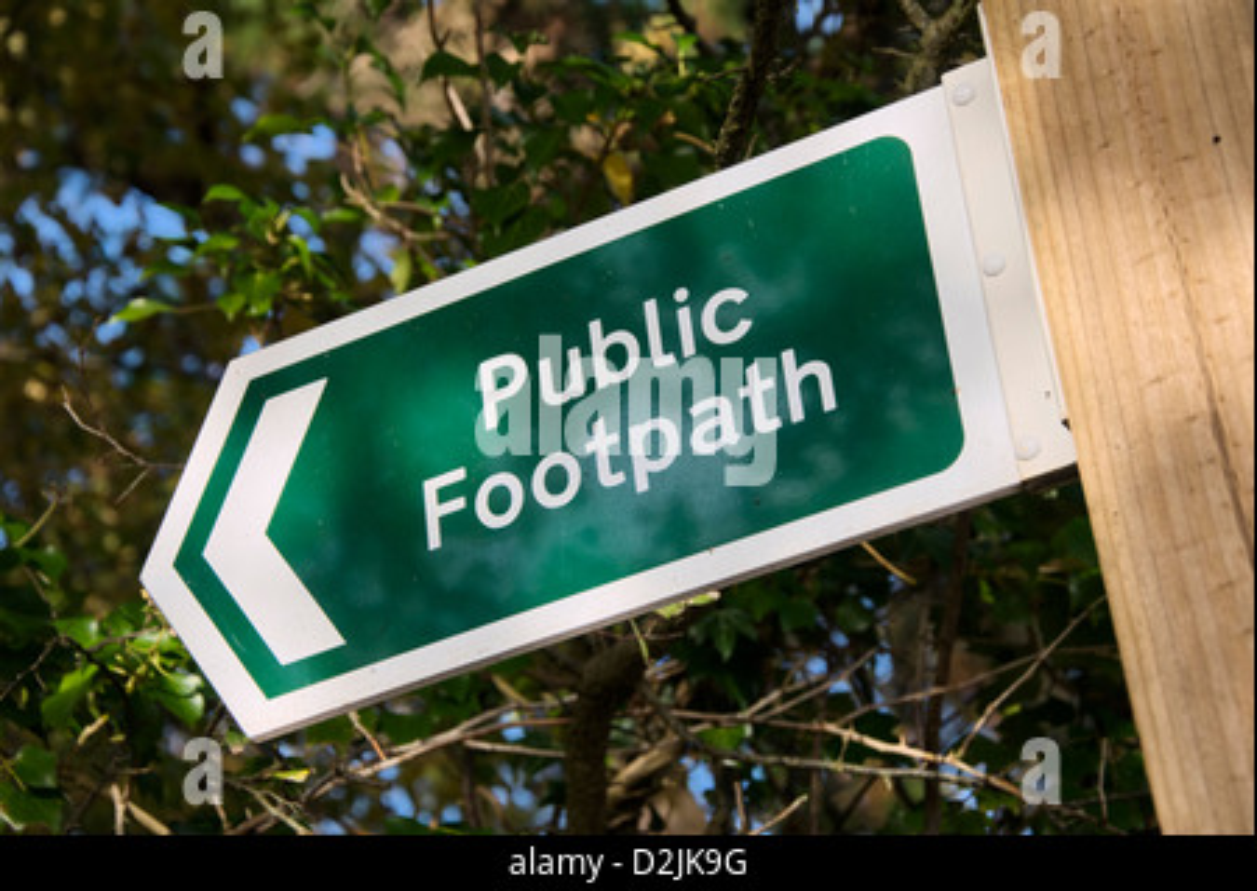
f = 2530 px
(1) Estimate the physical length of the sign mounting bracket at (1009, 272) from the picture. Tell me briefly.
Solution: 185 mm.
